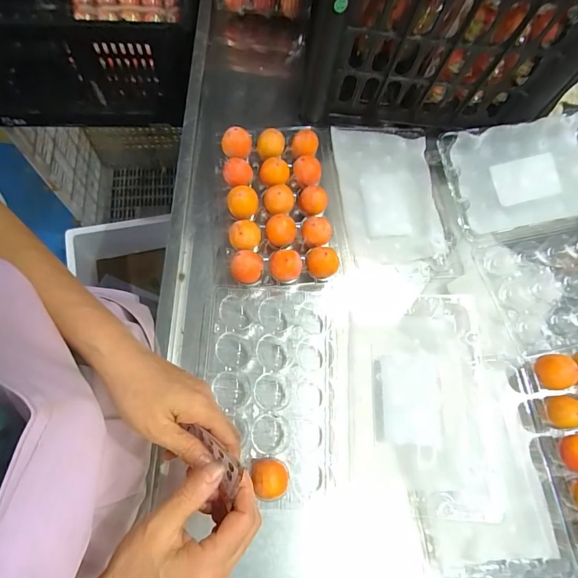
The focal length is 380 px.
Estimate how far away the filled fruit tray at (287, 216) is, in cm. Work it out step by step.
Edges: (277, 128), (278, 284)
Actual size ≈ 20.7 cm
Size in pixels = √((278 - 277)² + (284 - 128)²) = 156 px
Depth = focal length · actual size / size in pixels = 380 · 20.7 / 156 = 50.4 cm
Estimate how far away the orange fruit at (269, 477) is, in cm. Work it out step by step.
Edges: (269, 458), (269, 501)
Actual size ≈ 4.6 cm
Size in pixels = 501 - 458 = 43 px
Depth = focal length · actual size / size in pixels = 380 · 4.6 / 43 = 40.7 cm
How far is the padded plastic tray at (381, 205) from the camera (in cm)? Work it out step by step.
Edges: (374, 130), (396, 267)
Actual size ≈ 19.2 cm
Size in pixels = √((396 - 374)² + (267 - 130)²) = 139 px
Depth = focal length · actual size / size in pixels = 380 · 19.2 / 139 = 52.5 cm
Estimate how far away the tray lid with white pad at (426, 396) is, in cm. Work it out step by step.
Edges: (431, 297), (431, 514)
Actual size ≈ 24.6 cm
Size in pixels = 514 - 297 = 217 px
Depth = focal length · actual size / size in pixels = 380 · 24.6 / 217 = 43.1 cm
